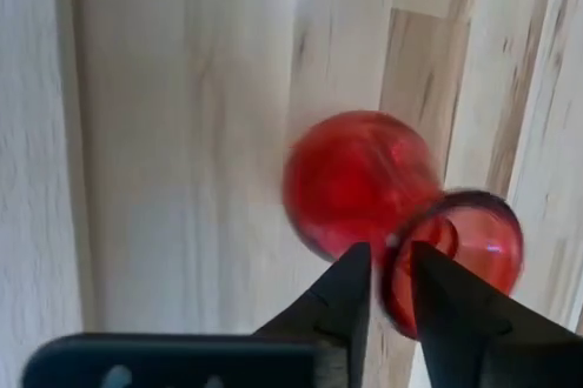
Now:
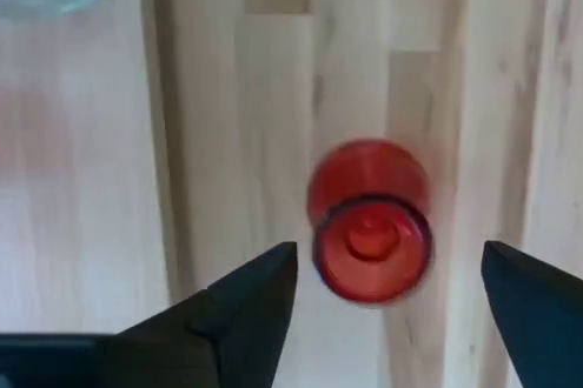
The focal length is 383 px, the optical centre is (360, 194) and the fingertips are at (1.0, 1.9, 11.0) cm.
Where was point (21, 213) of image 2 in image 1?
out of view
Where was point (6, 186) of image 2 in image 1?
out of view
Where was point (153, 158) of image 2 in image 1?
[62, 110]
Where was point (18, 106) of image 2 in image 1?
out of view
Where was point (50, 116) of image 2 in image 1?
out of view
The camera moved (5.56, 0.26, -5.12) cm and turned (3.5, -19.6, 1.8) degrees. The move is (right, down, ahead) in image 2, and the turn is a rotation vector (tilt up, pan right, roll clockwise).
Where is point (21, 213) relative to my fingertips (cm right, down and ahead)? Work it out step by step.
Match in image 1: out of view, so can't triangulate
Depth by eye ≈ 19.0 cm
Right of the camera ≈ -17.1 cm
Down from the camera ≈ 1.0 cm
From the fingertips = (right, down, depth) - fingertips = (-17.1, 1.0, 19.0) - (1.0, 1.9, 11.0) = (-18.1, -0.9, 8.0) cm
Between the fingers? no
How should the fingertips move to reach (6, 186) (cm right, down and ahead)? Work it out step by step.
Match in image 1: out of view, so can't triangulate
Depth by eye ≈ 18.8 cm
Right of the camera ≈ -17.6 cm
Down from the camera ≈ -0.4 cm
From the fingertips = (right, down, depth) - fingertips = (-17.6, -0.4, 18.8) - (1.0, 1.9, 11.0) = (-18.6, -2.3, 7.8) cm
Between the fingers? no
